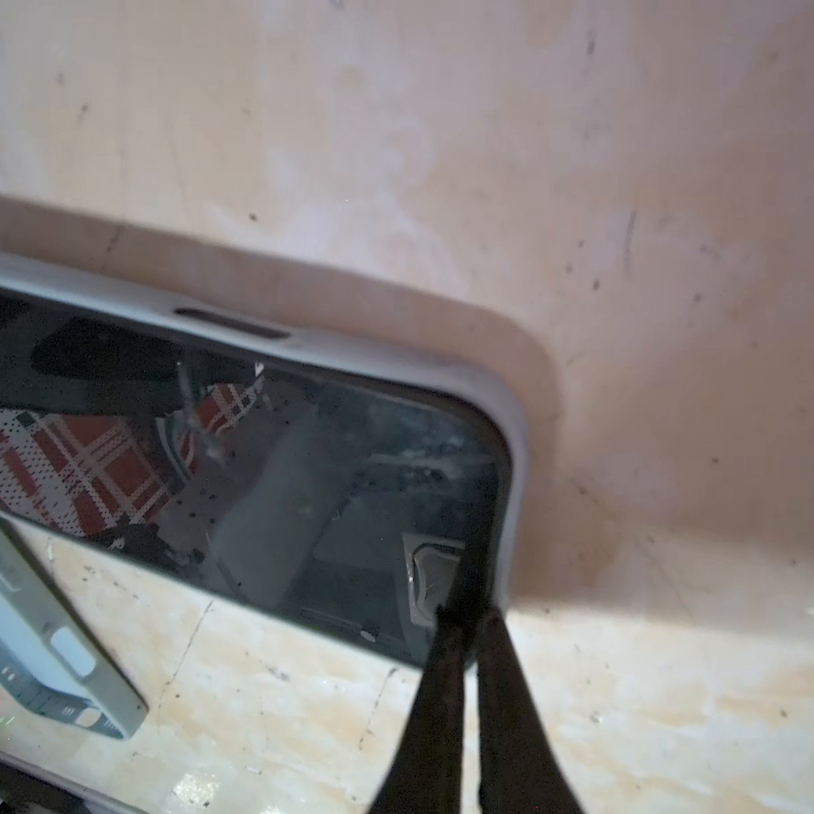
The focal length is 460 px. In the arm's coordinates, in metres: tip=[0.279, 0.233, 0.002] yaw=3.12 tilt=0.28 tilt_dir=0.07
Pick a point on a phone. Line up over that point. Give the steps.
Phone: at (120, 385)
Spot straight below the gripper: (476, 617)
Gap right in the picture ≈ -0.071 m
Gap up in the picture ≈ 0.048 m
Picture right, in the arm's axes = (cos(yaw), sin(yaw)) = (cos(3.12), sin(3.12)) = (-1.000, 0.022)
Picture up, in the arm's axes = (-sin(yaw), cos(yaw)) = (-0.022, -1.000)
Move = gap right × picture right + gap up × picture up = -0.071 × (-1.000, 0.022) + 0.048 × (-0.022, -1.000) = (0.070, -0.050) m
Goal = tip + move = (0.279, 0.233) + (0.070, -0.050) = (0.349, 0.183) m
Length of the move = √(0.070² + (-0.050)²) = 0.086 m
Already lined up (within 0.02 m)? 0.086 ≥ 0.02, so no
